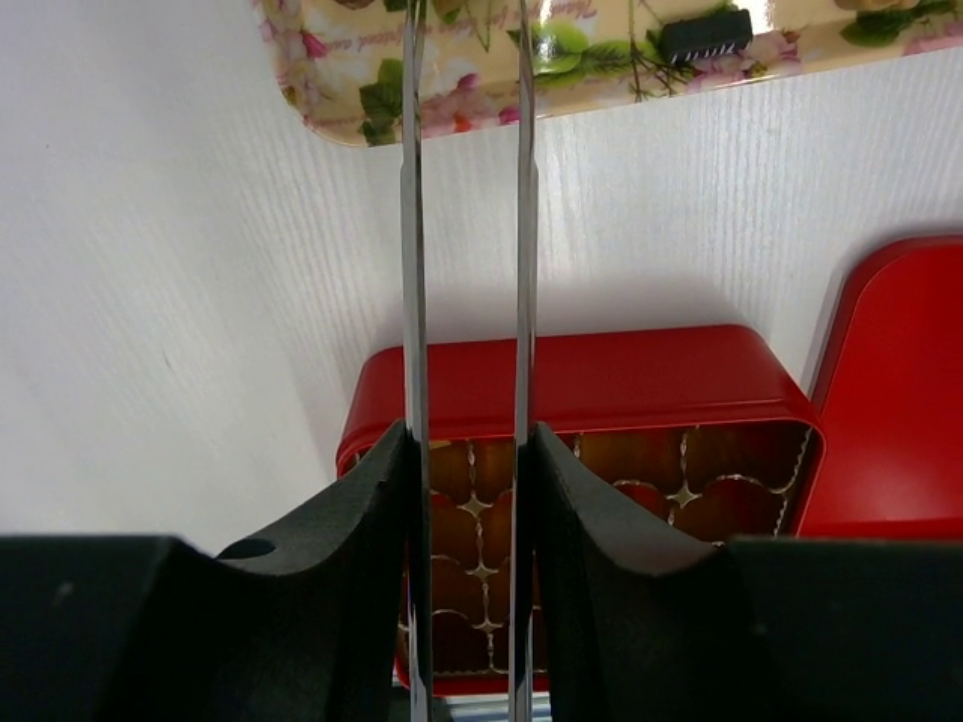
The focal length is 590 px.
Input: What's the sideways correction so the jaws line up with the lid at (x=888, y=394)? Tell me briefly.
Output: Roughly 0.192 metres right.
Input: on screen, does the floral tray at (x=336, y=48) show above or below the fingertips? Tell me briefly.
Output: The floral tray at (x=336, y=48) appears above the fingertips in the image.
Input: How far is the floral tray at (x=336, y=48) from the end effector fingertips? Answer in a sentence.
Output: It measures 0.135 metres.
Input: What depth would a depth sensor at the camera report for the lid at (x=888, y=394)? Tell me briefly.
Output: 0.272 metres or so.
